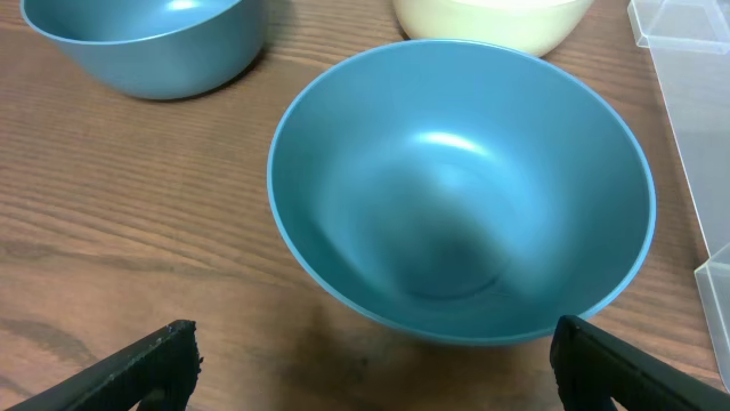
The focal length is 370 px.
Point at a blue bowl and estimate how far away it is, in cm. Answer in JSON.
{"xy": [462, 199], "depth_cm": 22.3}
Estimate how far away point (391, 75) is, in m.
0.216
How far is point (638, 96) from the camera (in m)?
0.270
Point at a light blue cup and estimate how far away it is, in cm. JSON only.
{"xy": [163, 47], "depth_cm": 22.6}
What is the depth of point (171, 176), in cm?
24.5
